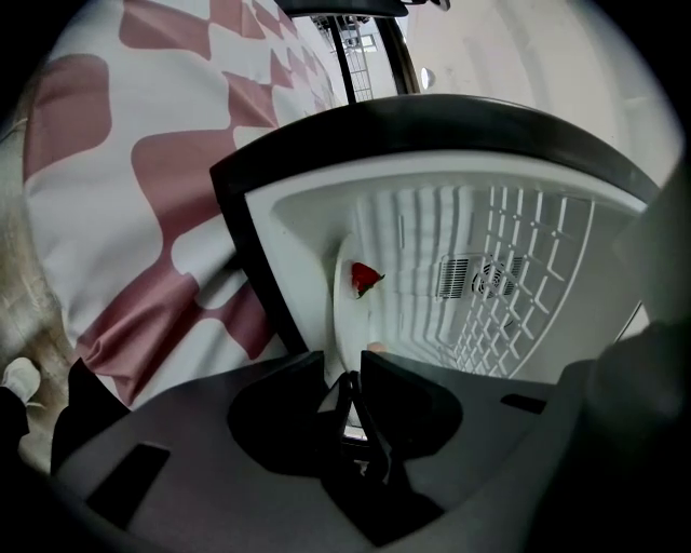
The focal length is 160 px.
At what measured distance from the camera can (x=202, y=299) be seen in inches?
3.21

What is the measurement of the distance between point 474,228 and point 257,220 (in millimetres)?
297

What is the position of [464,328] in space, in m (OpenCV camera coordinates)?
(0.235, 0.106, 0.271)

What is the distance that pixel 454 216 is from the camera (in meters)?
0.219

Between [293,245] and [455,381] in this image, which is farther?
[293,245]

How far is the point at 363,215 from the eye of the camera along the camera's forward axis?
0.254 meters

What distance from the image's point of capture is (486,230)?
0.616ft

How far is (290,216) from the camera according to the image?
8.7cm

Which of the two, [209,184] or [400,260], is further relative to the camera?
[400,260]

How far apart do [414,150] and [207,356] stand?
0.481ft

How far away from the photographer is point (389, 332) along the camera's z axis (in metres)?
0.371

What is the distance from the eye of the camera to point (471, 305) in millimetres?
246

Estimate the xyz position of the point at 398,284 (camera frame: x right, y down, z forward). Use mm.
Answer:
(103, 18, 304)

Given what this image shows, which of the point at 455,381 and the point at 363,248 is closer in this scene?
the point at 455,381

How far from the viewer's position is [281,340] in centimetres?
15.4

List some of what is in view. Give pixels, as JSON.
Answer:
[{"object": "wire shelf", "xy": [518, 270]}, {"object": "strawberry", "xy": [365, 279]}, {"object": "white plate", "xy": [342, 308]}]

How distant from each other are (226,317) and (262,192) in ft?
0.279

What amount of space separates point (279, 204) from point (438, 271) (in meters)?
0.287
